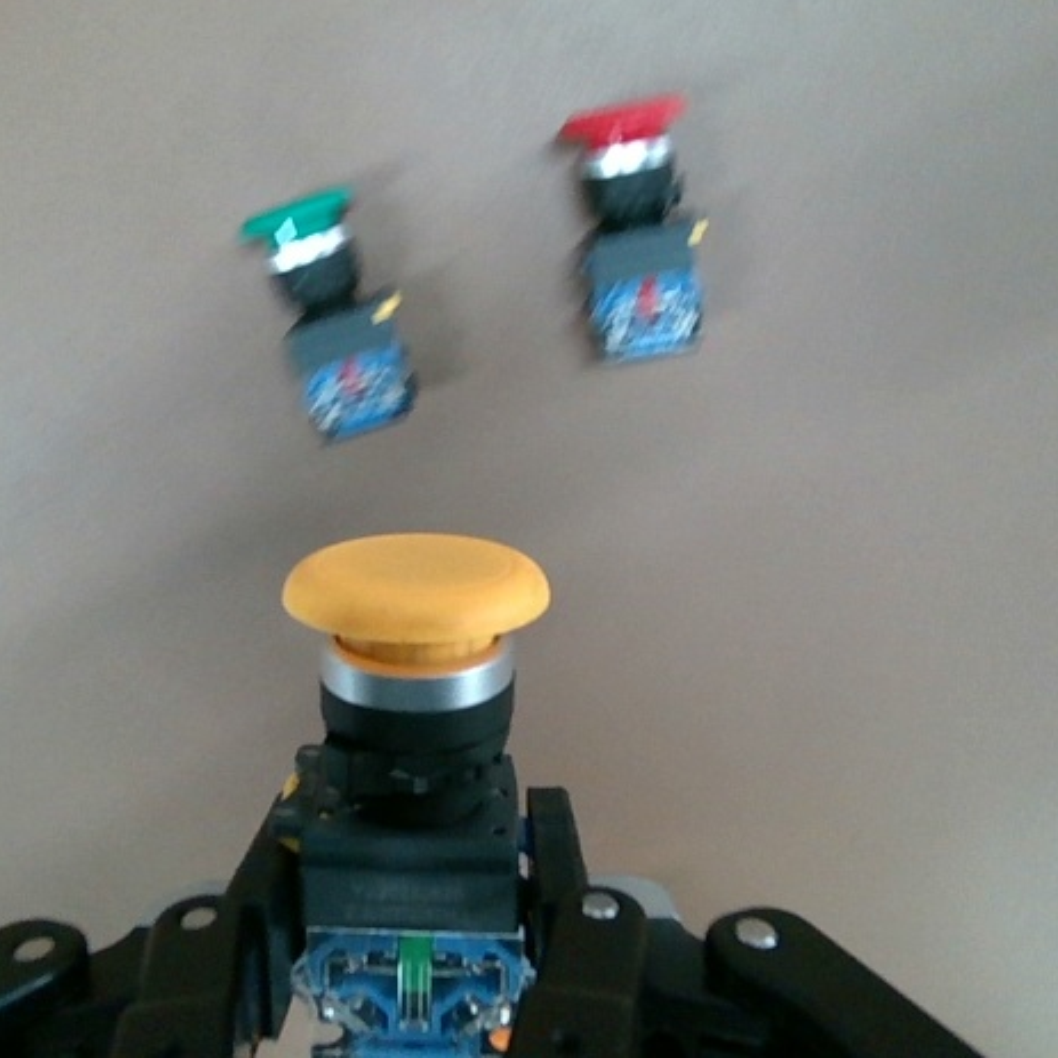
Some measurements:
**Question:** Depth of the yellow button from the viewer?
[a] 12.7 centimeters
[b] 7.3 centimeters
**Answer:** a

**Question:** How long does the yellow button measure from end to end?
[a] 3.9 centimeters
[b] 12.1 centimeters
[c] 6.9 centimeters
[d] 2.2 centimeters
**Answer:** a

